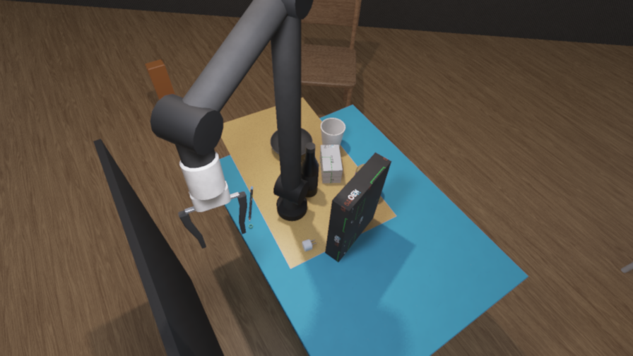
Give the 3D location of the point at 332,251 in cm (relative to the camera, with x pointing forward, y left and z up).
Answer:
(104.3, -4.8, -21.9)

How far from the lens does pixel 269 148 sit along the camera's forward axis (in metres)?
1.345

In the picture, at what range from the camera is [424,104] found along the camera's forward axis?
276.8 centimetres

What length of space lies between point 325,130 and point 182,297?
0.760 metres

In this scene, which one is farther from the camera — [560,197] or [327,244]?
[560,197]

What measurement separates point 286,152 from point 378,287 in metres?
0.483

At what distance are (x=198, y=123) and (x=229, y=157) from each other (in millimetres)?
784

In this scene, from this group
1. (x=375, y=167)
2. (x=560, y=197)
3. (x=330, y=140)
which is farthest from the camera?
(x=560, y=197)

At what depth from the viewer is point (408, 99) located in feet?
9.161

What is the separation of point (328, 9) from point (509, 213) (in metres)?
1.702

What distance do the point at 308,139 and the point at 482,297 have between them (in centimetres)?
79.2

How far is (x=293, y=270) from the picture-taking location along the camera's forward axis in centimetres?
104.9

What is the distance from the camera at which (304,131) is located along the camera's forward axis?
1.359m

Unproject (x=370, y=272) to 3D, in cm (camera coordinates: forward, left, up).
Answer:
(105.5, -16.4, -28.5)

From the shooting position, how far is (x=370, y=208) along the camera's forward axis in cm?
103.7

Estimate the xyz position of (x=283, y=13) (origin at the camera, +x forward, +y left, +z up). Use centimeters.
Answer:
(59.7, 5.6, 28.1)

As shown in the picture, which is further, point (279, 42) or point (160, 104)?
point (279, 42)

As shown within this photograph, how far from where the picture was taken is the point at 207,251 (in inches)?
75.91

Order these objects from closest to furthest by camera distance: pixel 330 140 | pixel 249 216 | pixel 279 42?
pixel 279 42 → pixel 249 216 → pixel 330 140

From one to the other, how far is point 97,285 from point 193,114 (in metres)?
1.687

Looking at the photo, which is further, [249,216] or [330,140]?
[330,140]

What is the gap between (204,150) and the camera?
1.915ft

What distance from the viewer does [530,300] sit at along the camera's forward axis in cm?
183.1
